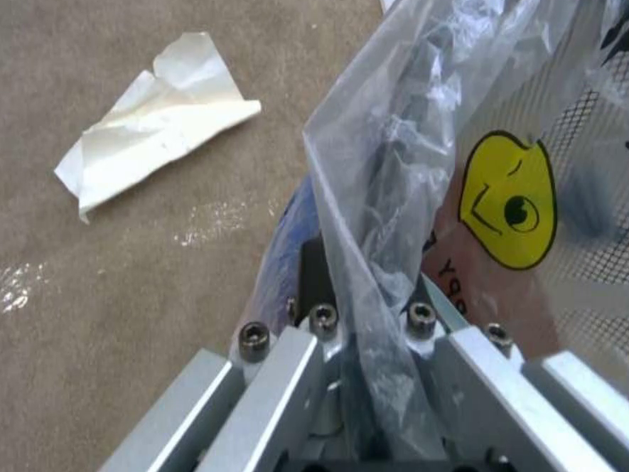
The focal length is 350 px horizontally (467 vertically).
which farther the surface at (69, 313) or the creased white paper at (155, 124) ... The creased white paper at (155, 124).
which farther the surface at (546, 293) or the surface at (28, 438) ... The surface at (28, 438).
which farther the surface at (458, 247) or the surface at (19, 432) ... The surface at (19, 432).
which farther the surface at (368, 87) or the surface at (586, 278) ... The surface at (586, 278).
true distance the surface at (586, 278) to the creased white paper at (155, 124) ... 462 mm.
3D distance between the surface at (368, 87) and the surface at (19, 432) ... 425 mm.
